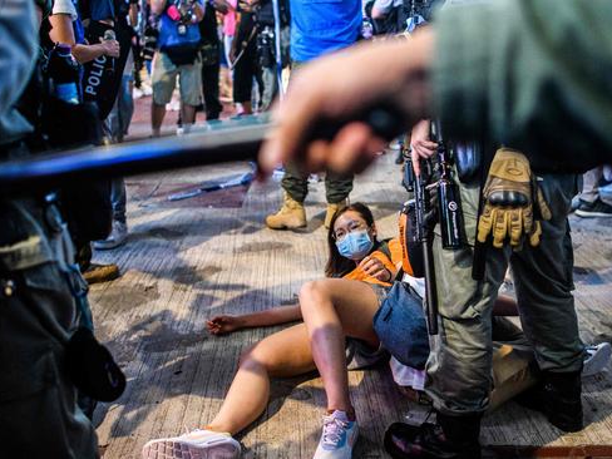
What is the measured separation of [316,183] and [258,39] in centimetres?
215

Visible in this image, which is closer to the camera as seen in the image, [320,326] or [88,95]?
[320,326]

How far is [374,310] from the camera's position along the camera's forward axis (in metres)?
2.70

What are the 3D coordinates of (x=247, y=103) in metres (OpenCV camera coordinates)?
(-0.71, -1.54, 7.79)

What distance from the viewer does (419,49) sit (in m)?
0.83

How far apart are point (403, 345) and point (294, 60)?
307 centimetres

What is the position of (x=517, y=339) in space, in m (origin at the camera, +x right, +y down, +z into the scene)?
(0.92, 0.48, 2.74)

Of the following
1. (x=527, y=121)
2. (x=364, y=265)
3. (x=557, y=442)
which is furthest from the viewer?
(x=364, y=265)

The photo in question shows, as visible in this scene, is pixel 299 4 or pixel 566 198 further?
pixel 299 4

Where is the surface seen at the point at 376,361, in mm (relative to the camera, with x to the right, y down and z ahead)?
(319, 596, 2859)

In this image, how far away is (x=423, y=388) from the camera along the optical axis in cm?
238

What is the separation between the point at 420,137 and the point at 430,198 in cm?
21

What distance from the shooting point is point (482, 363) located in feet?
6.90

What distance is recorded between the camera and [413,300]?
2.46 m

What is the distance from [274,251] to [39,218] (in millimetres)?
3048

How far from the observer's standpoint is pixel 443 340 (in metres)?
2.13

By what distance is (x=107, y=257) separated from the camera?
4.38 m

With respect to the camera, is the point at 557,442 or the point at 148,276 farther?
the point at 148,276

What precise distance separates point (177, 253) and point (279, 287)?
0.96 m

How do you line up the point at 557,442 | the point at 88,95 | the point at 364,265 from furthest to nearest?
1. the point at 88,95
2. the point at 364,265
3. the point at 557,442

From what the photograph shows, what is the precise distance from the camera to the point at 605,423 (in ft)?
7.95

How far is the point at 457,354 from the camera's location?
2.09 meters

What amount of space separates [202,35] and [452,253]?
16.0 ft
